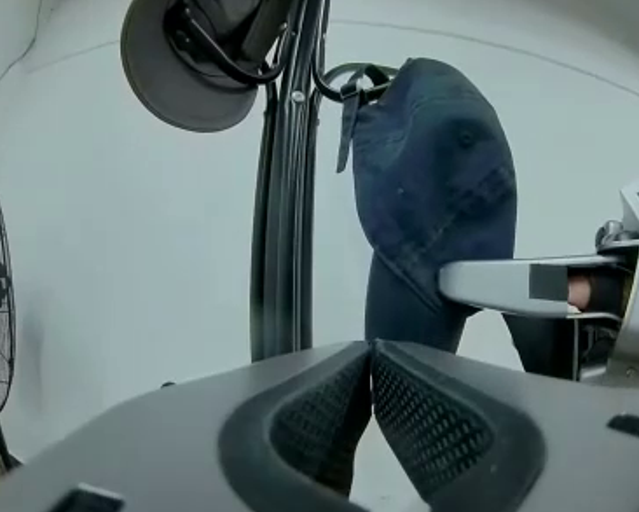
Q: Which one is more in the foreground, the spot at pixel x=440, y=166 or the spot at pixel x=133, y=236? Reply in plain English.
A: Of the spot at pixel x=440, y=166 and the spot at pixel x=133, y=236, the shallower in depth is the spot at pixel x=440, y=166.
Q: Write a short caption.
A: Dark headwear hangs from the hooks of a black rack against a pale wall.
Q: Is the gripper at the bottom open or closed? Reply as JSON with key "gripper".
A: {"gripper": "closed"}
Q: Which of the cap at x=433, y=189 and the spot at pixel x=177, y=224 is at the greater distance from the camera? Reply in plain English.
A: Of the cap at x=433, y=189 and the spot at pixel x=177, y=224, the one sitting further away is the spot at pixel x=177, y=224.
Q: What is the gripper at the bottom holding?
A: Nothing visible
